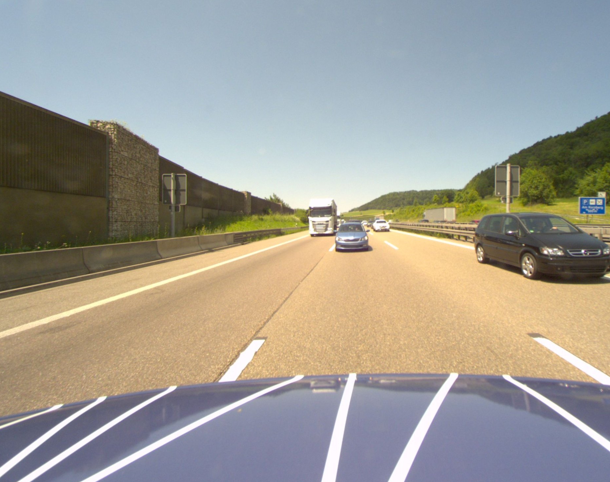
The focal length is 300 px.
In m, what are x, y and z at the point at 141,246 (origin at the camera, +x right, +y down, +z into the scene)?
(-6.25, 0.19, 13.16)

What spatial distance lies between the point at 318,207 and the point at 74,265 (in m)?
22.5

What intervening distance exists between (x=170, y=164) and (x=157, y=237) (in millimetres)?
7057

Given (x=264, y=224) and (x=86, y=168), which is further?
(x=264, y=224)

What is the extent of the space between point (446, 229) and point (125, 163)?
22478mm

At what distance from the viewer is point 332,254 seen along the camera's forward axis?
14.7 m

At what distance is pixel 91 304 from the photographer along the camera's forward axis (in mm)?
7523

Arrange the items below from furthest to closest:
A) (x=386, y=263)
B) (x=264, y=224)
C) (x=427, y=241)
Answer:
(x=264, y=224), (x=427, y=241), (x=386, y=263)

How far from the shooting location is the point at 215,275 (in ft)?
34.4

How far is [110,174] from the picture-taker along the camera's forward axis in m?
14.4

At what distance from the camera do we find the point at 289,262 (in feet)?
41.6

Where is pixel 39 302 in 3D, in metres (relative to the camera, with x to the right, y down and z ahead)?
(-5.92, 1.36, 8.06)

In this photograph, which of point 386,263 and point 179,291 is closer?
point 179,291

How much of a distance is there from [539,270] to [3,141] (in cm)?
1521

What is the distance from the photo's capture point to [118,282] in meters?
10.2

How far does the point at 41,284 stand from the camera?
9.21 m

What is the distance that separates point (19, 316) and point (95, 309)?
1222mm

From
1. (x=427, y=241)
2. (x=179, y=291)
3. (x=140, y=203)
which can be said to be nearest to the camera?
(x=179, y=291)

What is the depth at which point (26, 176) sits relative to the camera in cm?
1102

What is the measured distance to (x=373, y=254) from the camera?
1403 cm

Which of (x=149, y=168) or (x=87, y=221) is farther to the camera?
(x=149, y=168)

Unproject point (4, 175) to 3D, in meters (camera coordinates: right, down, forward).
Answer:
(-8.67, -1.99, 10.37)

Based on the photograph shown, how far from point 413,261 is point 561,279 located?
16.4 ft
